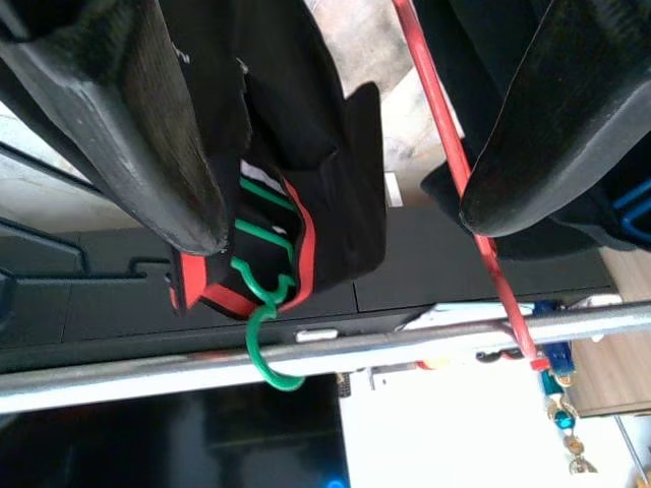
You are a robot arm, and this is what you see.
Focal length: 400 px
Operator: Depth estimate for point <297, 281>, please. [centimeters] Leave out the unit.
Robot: 28.9
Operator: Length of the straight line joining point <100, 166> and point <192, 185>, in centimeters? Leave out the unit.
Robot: 1.7
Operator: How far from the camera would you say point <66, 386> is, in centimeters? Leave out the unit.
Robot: 23.1
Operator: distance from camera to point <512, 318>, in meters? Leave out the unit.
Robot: 0.274
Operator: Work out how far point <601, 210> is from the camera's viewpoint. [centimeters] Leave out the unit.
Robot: 34.5
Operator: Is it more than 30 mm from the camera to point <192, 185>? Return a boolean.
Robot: True
